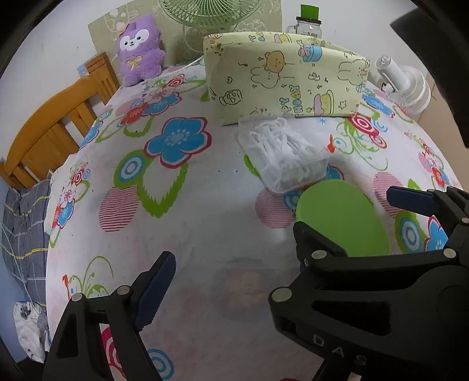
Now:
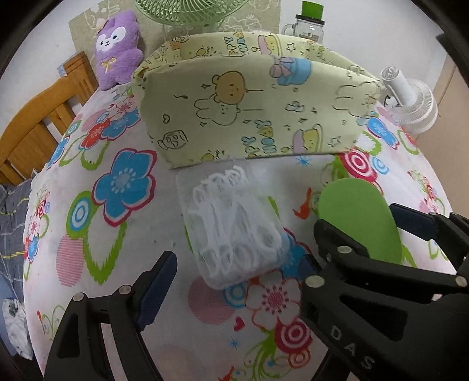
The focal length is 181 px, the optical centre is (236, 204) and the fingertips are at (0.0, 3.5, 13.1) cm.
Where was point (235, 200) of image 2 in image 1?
[284, 136]
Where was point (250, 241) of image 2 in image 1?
[301, 158]
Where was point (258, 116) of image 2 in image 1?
[291, 82]
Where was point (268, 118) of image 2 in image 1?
[298, 84]
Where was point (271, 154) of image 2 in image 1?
[299, 113]
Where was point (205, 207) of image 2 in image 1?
[261, 142]
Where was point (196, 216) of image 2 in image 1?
[255, 148]
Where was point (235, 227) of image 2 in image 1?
[288, 151]
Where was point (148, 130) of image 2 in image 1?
[213, 88]
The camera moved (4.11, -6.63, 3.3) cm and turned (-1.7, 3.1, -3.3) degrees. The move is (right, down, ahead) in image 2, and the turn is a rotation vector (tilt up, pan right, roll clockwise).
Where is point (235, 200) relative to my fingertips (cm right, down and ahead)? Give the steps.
In image 1: (284, 136)
Lens distortion: too large to triangulate
Estimated depth ≈ 12.5 cm
Right of the camera = (x − centre x) × depth / focal length = (235 − 236) × 12.5 / 181 = -0.1 cm
Down from the camera = (y − centre y) × depth / focal length = (200 − 204) × 12.5 / 181 = -0.3 cm
Offset = (right, down, depth) − fingertips = (-0.1, -0.3, 12.5) − (0.0, 3.5, 13.1) = (-0.1, -3.8, -0.6) cm
Between the fingers? no
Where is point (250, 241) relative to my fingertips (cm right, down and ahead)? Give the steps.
In image 1: (301, 158)
Lens distortion: too large to triangulate
Estimated depth ≈ 11.1 cm
Right of the camera = (x − centre x) × depth / focal length = (250 − 236) × 11.1 / 181 = 0.9 cm
Down from the camera = (y − centre y) × depth / focal length = (241 − 204) × 11.1 / 181 = 2.3 cm
Offset = (right, down, depth) − fingertips = (0.9, 2.3, 11.1) − (0.0, 3.5, 13.1) = (0.9, -1.2, -2.0) cm
Between the fingers? maybe
